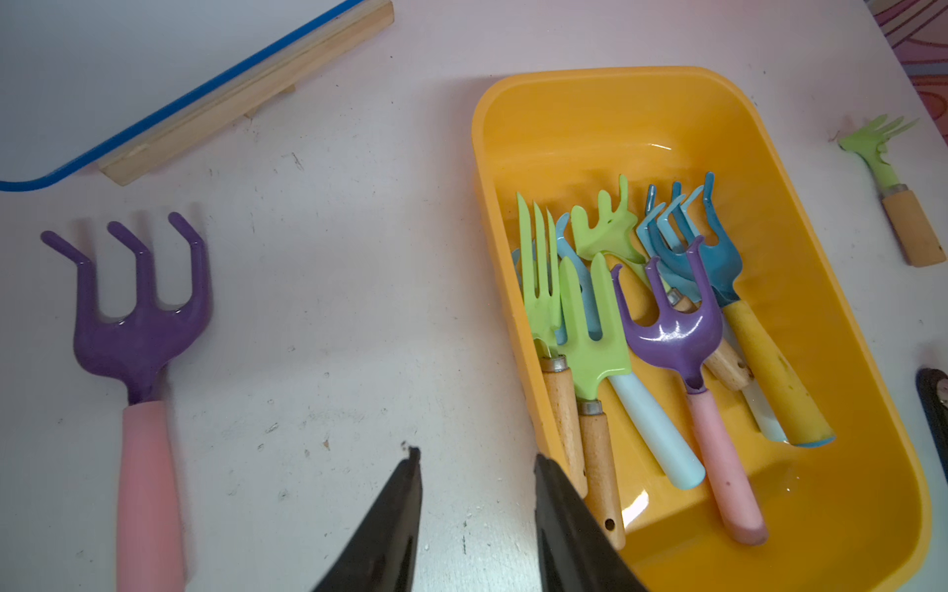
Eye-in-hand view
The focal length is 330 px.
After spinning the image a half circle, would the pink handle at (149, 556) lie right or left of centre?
Right
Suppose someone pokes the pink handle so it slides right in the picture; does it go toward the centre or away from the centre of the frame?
Toward the centre
